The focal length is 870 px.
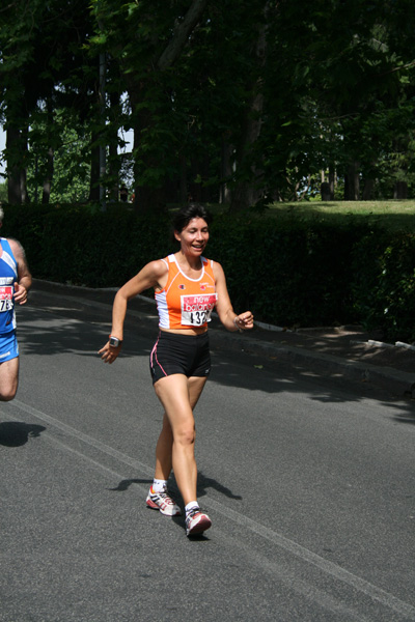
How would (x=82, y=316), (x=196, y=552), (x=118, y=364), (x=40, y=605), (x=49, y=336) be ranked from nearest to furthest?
(x=40, y=605)
(x=196, y=552)
(x=118, y=364)
(x=49, y=336)
(x=82, y=316)

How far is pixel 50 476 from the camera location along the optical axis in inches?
239

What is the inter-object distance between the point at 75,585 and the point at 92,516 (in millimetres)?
1055

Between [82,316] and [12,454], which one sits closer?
[12,454]

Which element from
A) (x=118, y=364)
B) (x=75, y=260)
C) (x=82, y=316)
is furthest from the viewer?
(x=75, y=260)

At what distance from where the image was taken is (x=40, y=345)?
1255 centimetres

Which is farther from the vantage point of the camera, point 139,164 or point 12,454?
point 139,164

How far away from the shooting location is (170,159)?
18000mm

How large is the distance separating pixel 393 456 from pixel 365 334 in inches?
263

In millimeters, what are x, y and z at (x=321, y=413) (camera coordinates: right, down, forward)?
(1147, 1032, 8758)

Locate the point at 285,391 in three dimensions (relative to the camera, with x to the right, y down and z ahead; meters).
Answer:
(0.89, 0.92, 9.90)

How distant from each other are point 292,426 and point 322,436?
1.44 ft

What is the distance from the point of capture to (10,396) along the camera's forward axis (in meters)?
6.81

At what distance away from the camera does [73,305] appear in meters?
18.3

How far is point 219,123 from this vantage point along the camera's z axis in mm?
20859

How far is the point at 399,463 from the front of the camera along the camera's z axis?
22.6 ft

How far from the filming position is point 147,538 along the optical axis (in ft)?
16.1

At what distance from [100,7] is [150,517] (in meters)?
14.7

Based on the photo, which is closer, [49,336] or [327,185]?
[49,336]

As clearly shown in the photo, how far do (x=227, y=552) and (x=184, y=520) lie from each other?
649 mm

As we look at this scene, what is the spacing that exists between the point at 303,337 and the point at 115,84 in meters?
9.39

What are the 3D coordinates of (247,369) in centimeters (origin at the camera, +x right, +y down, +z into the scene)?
(52, 77, 1139)

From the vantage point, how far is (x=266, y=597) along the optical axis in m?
4.09
